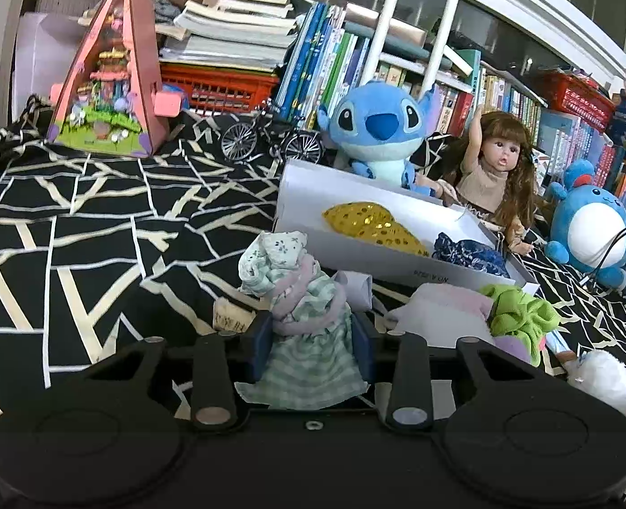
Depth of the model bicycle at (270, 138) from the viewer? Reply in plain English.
The distance between the lens and the model bicycle at (270, 138) is 514mm.
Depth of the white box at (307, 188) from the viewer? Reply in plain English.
The distance between the lens and the white box at (307, 188) is 455mm.
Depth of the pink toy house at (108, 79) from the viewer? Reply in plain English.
The distance between the lens and the pink toy house at (108, 79) is 356mm.
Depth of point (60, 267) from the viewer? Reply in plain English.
The distance between the lens and point (60, 267) is 190mm.
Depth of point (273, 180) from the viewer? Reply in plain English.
The distance between the lens and point (273, 180) is 464mm.
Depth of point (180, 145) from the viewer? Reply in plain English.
The distance between the lens and point (180, 145) is 493mm.
